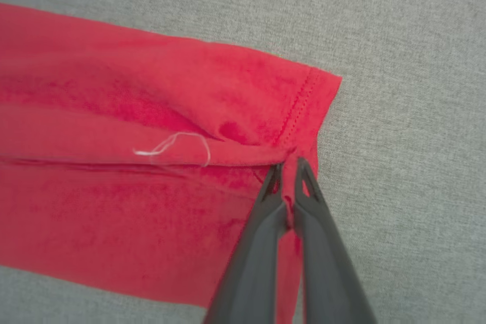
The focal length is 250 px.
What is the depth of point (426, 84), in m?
0.14
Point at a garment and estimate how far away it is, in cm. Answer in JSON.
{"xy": [88, 211], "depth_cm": 12.0}
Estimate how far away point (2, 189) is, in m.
0.12
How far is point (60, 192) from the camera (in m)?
0.12
